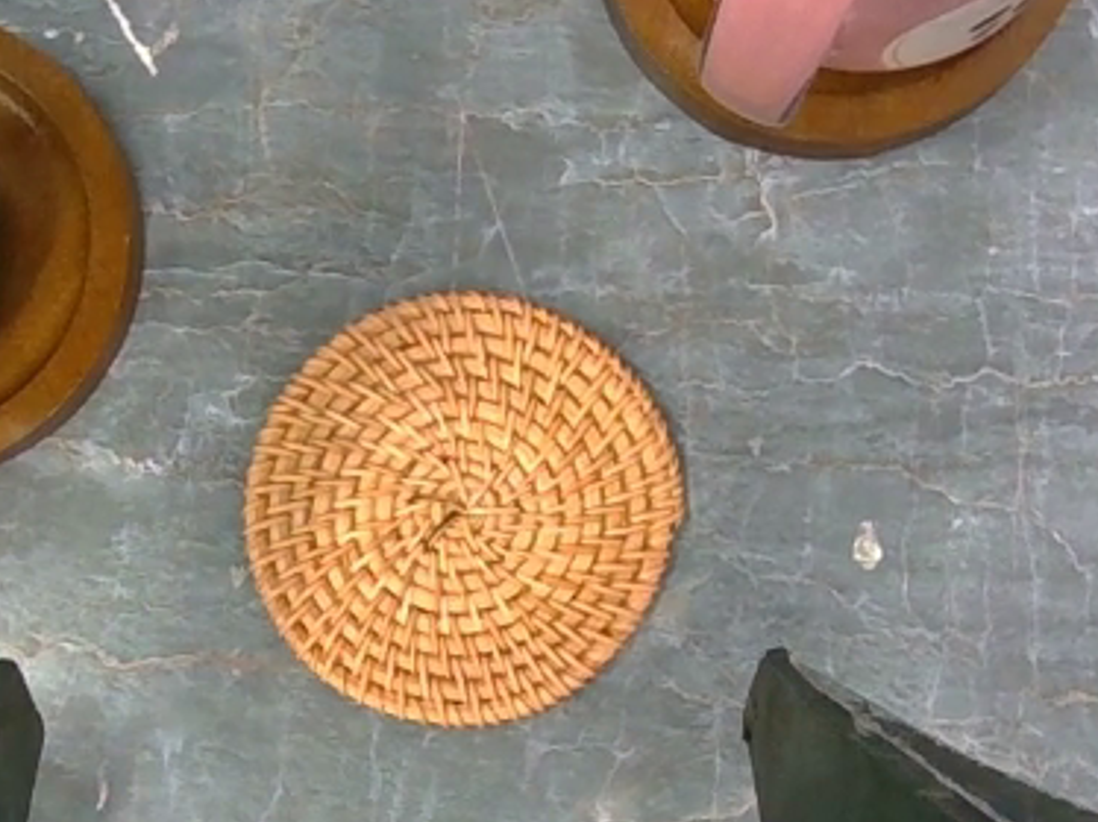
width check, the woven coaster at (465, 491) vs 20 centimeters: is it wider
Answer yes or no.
No
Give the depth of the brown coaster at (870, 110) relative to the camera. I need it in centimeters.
27.9 centimeters
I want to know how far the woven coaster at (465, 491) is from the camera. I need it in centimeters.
28.9 centimeters
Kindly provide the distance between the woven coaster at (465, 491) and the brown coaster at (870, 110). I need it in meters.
0.123 meters
